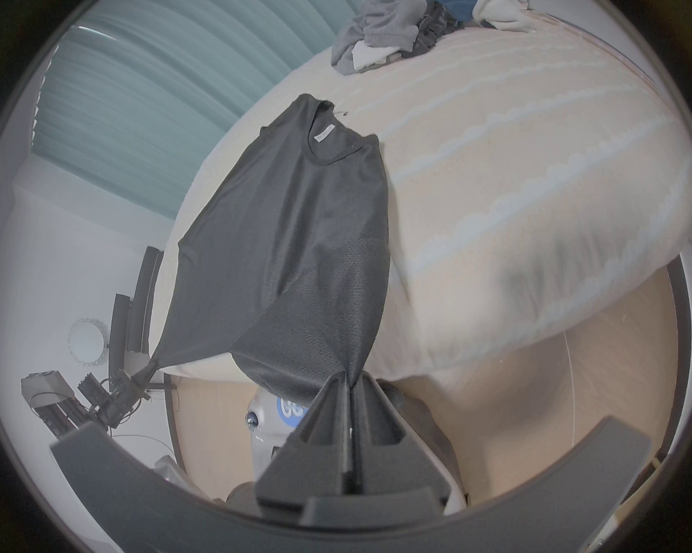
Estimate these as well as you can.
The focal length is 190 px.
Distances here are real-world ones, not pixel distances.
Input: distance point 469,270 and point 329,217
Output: 12.3 centimetres
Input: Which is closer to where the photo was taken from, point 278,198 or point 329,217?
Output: point 329,217
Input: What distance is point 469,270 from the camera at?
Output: 10.2 centimetres
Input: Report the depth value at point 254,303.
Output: 19.1 centimetres
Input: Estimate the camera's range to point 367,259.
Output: 11.6 centimetres
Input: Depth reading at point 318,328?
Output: 11.7 centimetres
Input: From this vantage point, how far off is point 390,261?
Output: 13.1 centimetres
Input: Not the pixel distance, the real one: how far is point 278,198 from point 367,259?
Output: 17.5 centimetres
